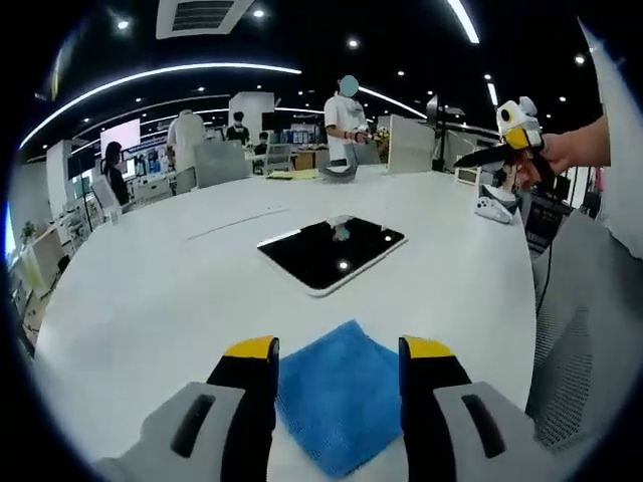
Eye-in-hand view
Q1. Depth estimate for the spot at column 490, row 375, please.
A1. 13.2 cm

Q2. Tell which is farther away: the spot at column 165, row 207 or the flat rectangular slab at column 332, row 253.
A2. the spot at column 165, row 207

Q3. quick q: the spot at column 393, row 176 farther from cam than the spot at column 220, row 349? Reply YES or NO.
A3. YES

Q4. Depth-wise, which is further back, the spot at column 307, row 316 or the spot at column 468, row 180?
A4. the spot at column 468, row 180

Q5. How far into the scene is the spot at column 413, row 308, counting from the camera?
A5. 22.6 cm

